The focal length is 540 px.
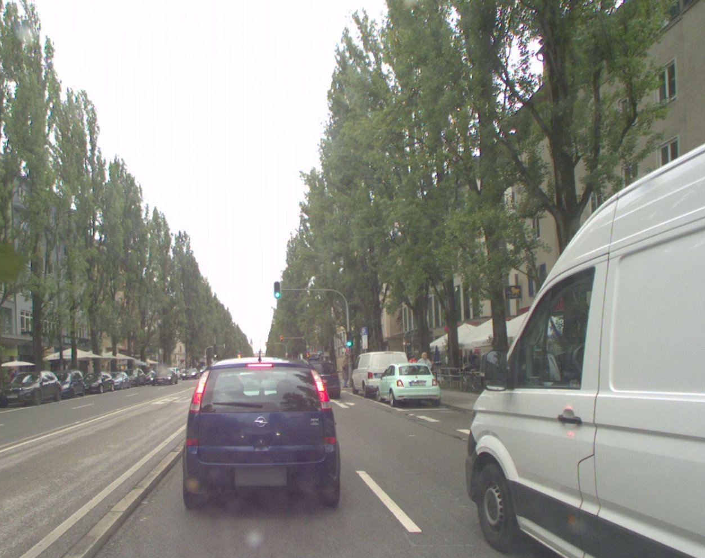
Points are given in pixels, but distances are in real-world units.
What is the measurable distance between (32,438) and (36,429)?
3.28 meters

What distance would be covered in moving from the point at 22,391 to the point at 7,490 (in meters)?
21.0

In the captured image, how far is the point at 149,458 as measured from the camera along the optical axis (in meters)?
7.60

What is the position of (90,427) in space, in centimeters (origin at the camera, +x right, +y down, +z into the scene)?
(-624, 343, 1179)

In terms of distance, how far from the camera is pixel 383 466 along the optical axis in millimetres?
7849

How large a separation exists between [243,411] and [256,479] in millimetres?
667

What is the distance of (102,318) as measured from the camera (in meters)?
50.4

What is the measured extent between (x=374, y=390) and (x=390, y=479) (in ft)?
52.0

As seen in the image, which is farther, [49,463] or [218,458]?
[49,463]

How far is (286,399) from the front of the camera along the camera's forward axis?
5.58m

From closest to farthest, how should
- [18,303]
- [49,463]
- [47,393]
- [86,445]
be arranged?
[49,463] → [86,445] → [47,393] → [18,303]

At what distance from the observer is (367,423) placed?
13.3 meters

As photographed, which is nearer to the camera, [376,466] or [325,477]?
[325,477]

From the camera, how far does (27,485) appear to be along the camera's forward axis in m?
5.71

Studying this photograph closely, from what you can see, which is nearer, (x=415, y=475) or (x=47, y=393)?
(x=415, y=475)

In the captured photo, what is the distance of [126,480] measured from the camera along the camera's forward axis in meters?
6.16

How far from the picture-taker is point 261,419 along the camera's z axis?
17.2ft

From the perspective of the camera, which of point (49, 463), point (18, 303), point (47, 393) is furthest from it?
point (18, 303)

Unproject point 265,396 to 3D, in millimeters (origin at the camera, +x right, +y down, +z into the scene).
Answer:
(-945, 1240, 5677)

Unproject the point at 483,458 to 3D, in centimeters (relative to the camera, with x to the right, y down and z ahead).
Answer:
(113, 158, 494)

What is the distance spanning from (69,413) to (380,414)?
11352 mm

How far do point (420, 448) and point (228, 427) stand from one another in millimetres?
5116

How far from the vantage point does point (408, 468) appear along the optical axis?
25.4ft
